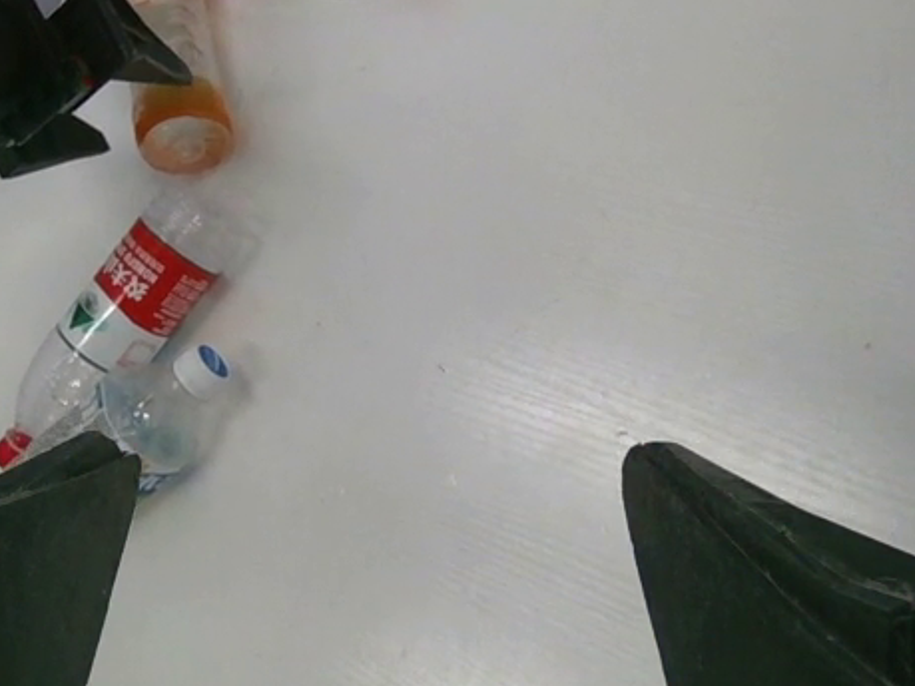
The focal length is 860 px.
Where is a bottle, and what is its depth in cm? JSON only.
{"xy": [182, 122], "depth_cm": 56.1}
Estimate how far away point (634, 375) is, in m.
0.429
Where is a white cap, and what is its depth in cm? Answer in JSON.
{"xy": [200, 367], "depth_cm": 50.7}
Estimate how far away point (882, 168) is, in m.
0.400
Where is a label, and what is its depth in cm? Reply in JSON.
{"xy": [146, 288], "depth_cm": 53.6}
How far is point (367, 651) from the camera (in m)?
0.456
